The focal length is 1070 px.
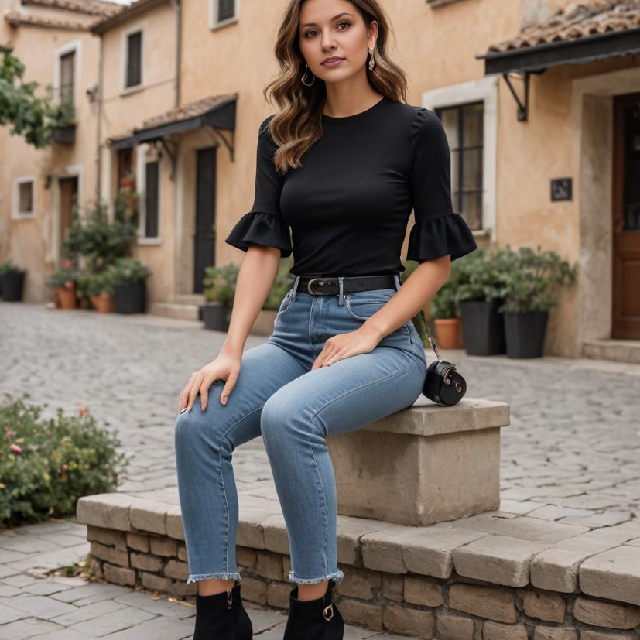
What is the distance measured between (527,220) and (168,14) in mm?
9508

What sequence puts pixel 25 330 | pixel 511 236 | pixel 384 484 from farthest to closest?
pixel 25 330
pixel 511 236
pixel 384 484

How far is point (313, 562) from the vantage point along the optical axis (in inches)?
106

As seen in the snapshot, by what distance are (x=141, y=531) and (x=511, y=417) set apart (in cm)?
393

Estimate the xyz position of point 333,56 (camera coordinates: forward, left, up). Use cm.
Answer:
(309, -4, 75)

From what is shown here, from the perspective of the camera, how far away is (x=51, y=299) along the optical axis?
881 inches

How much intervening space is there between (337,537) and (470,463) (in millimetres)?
507

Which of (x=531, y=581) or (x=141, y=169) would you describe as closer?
(x=531, y=581)

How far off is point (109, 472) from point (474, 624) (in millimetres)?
2467

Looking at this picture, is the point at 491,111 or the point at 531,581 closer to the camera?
the point at 531,581

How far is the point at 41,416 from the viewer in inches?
282

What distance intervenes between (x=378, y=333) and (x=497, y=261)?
840cm

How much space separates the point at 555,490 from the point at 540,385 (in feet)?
13.8

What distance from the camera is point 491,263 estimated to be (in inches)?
441

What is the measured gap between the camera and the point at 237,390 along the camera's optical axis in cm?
293

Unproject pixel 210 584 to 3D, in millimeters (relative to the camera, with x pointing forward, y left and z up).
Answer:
(2768, 284, -684)

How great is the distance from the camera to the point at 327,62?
3098mm

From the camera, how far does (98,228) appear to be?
19.2m

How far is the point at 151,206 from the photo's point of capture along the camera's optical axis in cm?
1912

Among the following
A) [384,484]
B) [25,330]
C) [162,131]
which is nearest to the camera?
[384,484]

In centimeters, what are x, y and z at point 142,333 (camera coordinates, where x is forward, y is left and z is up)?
(1433, 236, -18)

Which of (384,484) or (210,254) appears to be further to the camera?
(210,254)

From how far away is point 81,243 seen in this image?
19147mm
